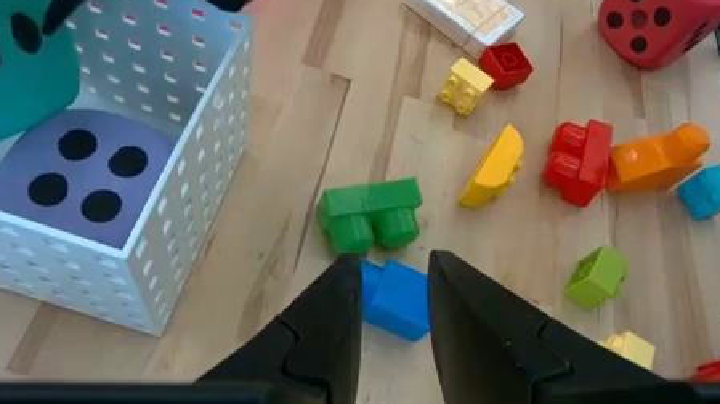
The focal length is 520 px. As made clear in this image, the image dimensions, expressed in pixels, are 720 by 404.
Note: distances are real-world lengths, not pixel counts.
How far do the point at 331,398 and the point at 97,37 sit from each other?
304 millimetres

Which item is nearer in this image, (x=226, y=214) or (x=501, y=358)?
(x=501, y=358)

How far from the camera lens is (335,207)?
0.32m

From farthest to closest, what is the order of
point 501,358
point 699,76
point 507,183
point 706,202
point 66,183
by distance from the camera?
point 699,76 > point 706,202 > point 507,183 > point 66,183 > point 501,358

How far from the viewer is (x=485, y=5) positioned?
46.6 centimetres

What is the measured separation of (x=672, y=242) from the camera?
0.41 meters

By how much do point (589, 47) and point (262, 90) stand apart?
32.5 cm

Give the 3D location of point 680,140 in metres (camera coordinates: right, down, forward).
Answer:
(0.243, -0.047, 0.393)

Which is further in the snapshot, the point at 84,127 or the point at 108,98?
the point at 108,98

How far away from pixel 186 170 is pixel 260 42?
0.703 ft

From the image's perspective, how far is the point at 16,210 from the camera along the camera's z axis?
22.5 centimetres

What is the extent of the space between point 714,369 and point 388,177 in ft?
0.81

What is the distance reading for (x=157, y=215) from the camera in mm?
212

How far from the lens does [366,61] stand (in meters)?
0.43

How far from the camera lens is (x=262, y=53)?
40.9 centimetres

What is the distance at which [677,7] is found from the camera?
44.7cm

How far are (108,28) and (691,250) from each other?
1.455ft

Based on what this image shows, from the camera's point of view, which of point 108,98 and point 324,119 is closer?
point 108,98

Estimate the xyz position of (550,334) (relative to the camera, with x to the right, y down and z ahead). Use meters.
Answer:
(0.025, 0.018, 0.070)

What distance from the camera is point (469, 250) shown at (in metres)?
0.37

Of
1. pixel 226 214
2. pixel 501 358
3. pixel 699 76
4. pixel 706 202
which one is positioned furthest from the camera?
pixel 699 76

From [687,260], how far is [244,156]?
345mm

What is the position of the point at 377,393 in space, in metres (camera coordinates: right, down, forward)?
(0.010, 0.112, 0.308)
